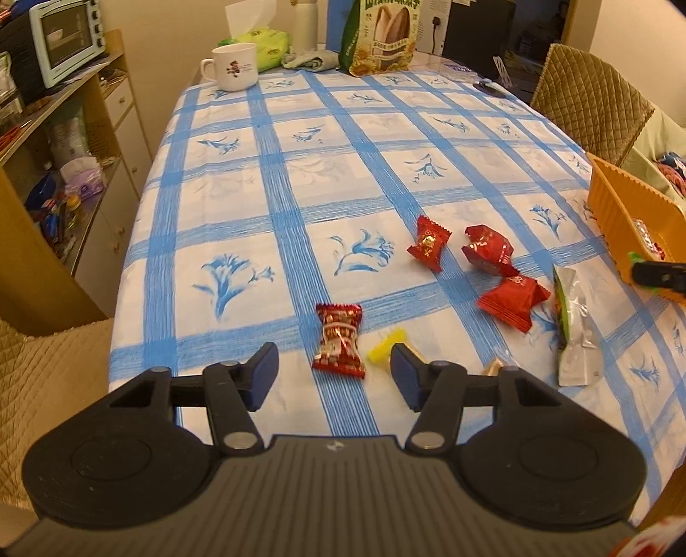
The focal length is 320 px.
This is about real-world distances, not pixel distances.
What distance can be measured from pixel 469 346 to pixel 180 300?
0.737 feet

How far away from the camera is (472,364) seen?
0.210 m

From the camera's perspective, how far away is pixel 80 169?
735 mm

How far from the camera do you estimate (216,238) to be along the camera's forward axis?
0.901 feet

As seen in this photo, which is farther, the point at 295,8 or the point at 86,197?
the point at 86,197

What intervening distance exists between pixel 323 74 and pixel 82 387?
2.632 feet

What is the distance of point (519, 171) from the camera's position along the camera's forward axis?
1.261 ft

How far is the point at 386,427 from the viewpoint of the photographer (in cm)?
18.2

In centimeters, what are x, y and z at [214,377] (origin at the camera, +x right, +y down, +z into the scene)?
(-3.6, 3.2, 8.7)

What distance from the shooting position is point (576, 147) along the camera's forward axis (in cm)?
48.6

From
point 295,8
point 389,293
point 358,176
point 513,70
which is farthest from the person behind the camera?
point 513,70

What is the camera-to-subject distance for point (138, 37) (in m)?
0.844

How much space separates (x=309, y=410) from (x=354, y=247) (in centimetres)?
14.2

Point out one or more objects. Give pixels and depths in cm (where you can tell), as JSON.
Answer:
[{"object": "dark red candy", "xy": [339, 338], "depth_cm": 20.3}, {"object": "silver-green wrapper", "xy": [572, 324], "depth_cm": 20.7}, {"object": "yellow candy", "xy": [387, 352]}]

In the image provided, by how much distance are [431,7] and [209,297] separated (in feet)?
4.261

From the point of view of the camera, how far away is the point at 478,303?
0.759 ft

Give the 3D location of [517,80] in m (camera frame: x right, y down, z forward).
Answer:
(1.952, -2.037, 2.562)

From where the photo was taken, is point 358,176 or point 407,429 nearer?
point 407,429
